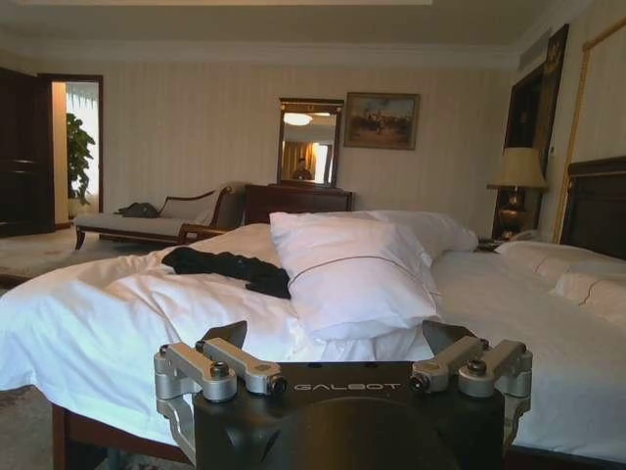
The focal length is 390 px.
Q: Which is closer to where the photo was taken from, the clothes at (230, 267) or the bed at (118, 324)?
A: bed
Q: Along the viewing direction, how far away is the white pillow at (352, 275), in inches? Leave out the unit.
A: 33.5
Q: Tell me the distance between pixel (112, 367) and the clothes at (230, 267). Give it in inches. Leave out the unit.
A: 17.0
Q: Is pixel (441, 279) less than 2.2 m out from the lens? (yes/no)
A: Yes.
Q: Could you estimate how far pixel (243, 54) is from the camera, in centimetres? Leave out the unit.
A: 430.4
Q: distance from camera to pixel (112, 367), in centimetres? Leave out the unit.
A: 90.3
